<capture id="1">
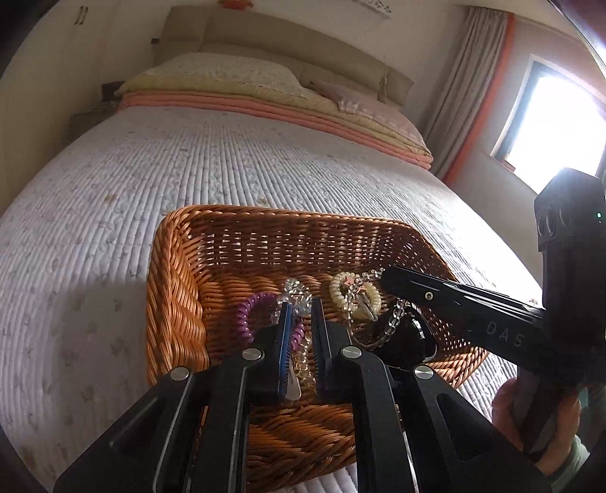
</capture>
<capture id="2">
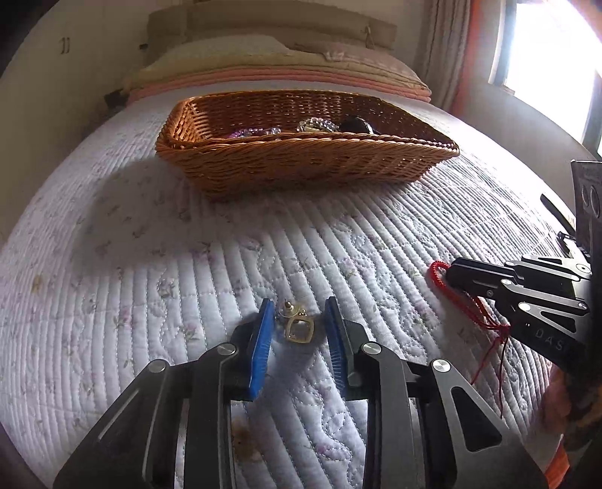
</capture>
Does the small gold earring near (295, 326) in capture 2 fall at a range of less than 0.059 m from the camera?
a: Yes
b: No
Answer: b
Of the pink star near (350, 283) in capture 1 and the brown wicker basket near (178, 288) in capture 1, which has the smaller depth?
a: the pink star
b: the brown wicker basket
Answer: b
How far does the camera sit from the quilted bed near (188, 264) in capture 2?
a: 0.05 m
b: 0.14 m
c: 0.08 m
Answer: b
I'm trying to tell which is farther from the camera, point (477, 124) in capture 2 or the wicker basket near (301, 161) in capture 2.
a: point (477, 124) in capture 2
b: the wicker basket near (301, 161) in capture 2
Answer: a
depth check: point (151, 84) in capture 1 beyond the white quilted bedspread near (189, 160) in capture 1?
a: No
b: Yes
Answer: b
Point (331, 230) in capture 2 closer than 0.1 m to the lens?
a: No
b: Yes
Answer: a
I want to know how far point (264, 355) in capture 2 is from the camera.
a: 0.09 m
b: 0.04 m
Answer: a
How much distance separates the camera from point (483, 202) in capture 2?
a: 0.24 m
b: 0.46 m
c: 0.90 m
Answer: a
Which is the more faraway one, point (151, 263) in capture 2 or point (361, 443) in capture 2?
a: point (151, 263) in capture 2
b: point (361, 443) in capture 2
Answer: a
